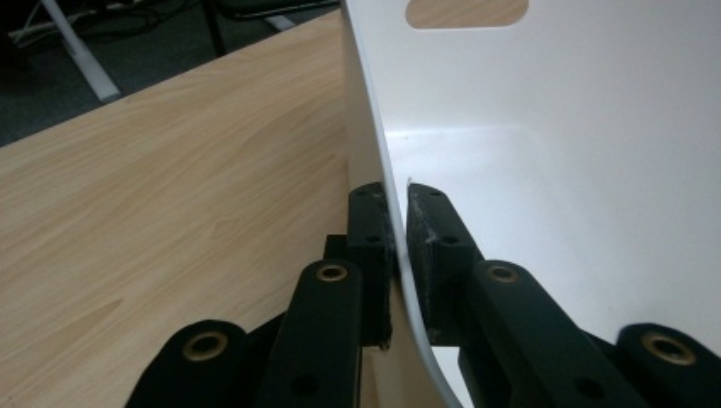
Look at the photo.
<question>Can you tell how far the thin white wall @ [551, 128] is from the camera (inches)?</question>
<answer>Somewhere near 11.4 inches.</answer>
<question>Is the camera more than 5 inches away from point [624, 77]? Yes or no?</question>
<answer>yes</answer>
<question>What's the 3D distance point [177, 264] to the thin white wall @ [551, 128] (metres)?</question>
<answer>About 0.291 metres.</answer>
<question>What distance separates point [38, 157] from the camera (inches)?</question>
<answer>I'd say 11.7 inches.</answer>
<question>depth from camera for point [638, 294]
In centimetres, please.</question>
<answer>Approximately 22.2 centimetres.</answer>
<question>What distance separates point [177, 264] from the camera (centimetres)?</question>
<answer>It's about 23.8 centimetres away.</answer>
